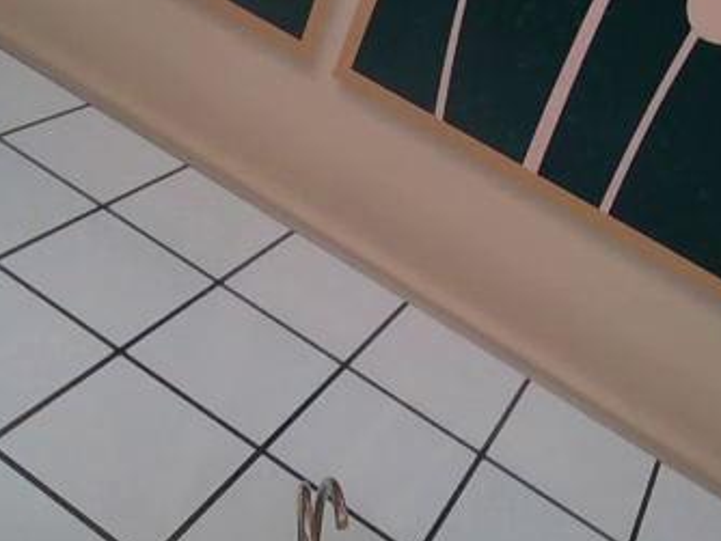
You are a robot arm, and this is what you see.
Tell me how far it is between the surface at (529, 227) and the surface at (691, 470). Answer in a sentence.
Measured point to point, the surface at (529, 227) and the surface at (691, 470) are 20.0 cm apart.
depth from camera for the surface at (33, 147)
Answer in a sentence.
From the lens, the surface at (33, 147) is about 60.3 cm away.
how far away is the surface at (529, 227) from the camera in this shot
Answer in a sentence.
The range from the camera to the surface at (529, 227) is 60.1 cm.
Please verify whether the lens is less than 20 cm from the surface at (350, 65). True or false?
false
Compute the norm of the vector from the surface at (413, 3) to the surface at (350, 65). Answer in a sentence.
The distance separating the surface at (413, 3) and the surface at (350, 65) is roughly 6.2 cm.
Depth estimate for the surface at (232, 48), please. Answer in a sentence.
From where the picture was taken, the surface at (232, 48) is about 65.3 cm away.
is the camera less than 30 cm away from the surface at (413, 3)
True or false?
false
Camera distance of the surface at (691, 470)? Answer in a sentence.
Seen from the camera, the surface at (691, 470) lies at a depth of 58.8 cm.
